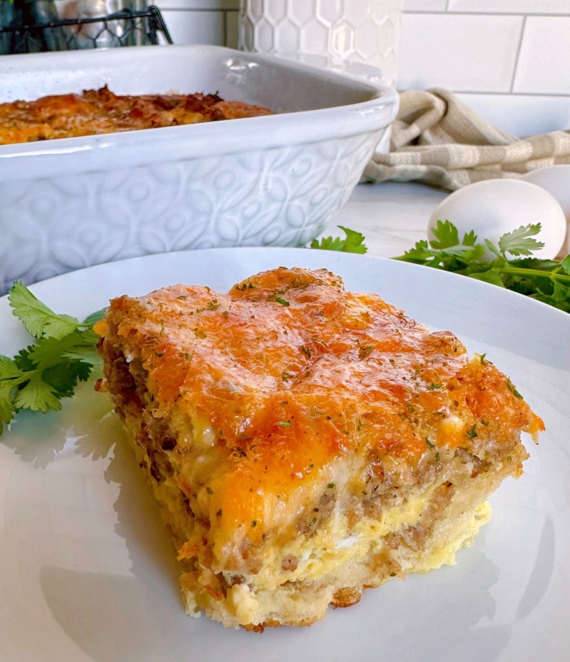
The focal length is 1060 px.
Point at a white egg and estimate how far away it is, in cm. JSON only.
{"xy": [503, 213], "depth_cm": 39.9}
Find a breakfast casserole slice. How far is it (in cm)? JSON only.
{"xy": [304, 439], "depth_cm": 26.4}
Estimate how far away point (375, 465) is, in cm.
26.8
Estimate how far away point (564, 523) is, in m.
0.289
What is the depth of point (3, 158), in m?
0.320
